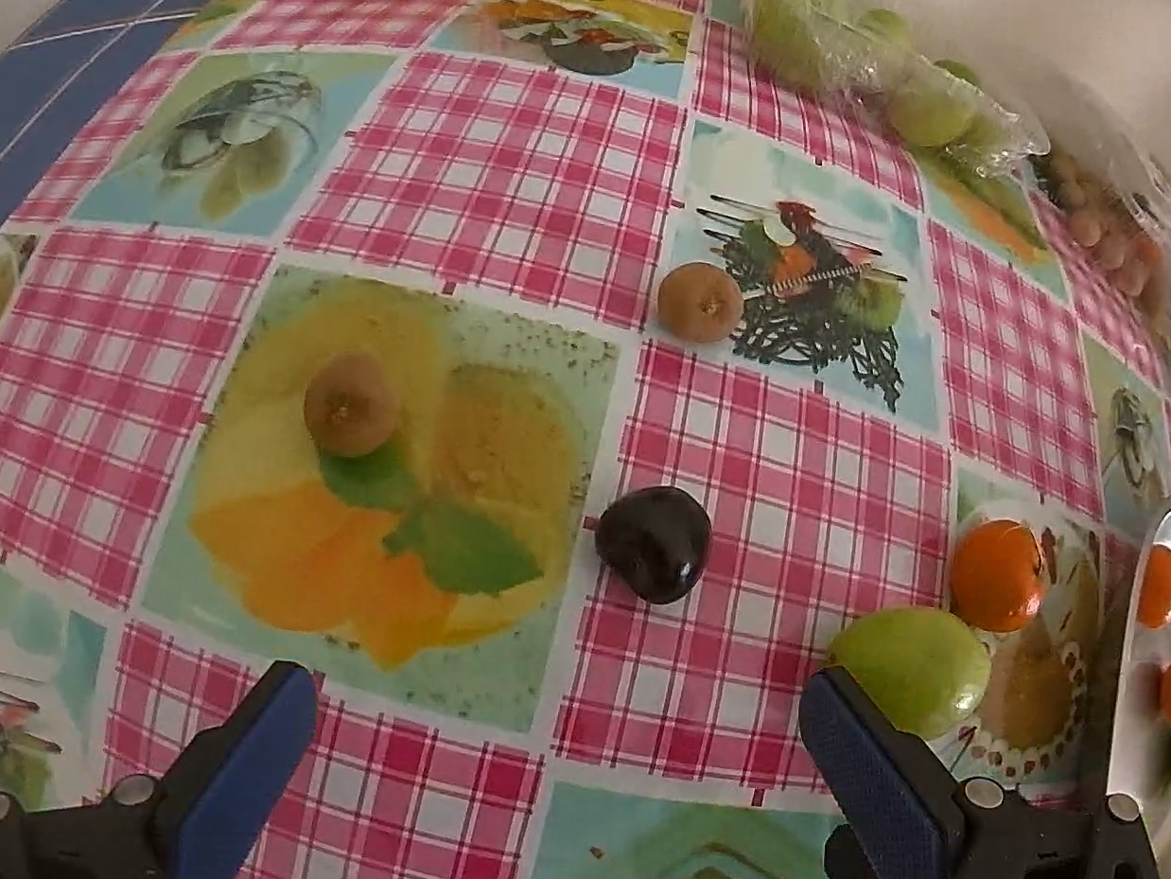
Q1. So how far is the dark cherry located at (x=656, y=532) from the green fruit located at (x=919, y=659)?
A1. About 3.1 inches

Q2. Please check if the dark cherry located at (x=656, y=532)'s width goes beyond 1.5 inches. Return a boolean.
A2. False

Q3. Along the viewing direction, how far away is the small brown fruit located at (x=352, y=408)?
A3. About 5.2 inches

